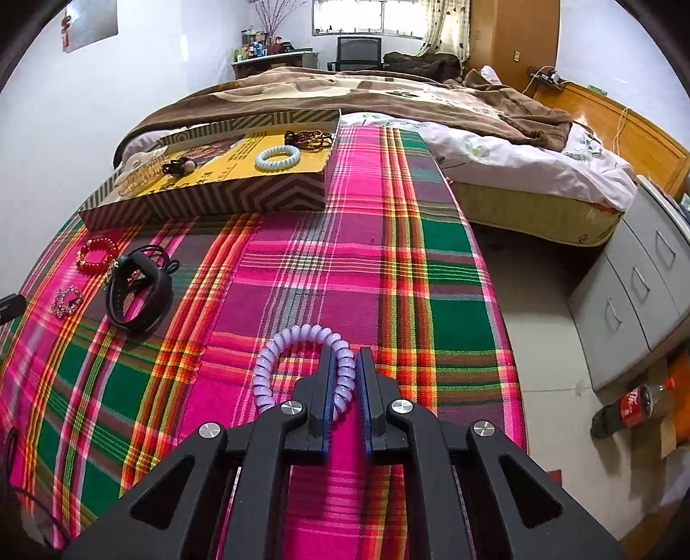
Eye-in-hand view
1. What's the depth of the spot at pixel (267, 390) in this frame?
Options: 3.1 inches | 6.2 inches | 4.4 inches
4.4 inches
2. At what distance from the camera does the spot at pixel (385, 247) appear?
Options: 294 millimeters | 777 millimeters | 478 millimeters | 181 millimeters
181 millimeters
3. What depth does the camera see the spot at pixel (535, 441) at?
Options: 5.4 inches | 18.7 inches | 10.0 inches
18.7 inches
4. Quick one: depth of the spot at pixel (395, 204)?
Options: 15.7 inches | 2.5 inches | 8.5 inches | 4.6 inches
8.5 inches
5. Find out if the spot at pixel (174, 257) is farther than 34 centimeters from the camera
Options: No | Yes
No
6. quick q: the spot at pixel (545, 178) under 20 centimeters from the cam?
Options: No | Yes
No
